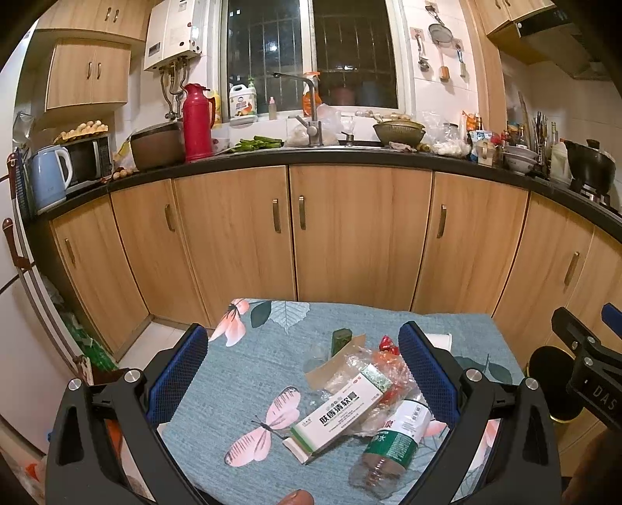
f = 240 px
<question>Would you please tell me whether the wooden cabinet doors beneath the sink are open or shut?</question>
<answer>They are shut.</answer>
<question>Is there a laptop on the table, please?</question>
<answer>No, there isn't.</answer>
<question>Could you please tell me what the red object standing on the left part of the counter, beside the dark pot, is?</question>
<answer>It is a red thermos flask with a handle.</answer>
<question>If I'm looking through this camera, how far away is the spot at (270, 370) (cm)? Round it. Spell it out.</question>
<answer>thirty-nine centimetres</answer>
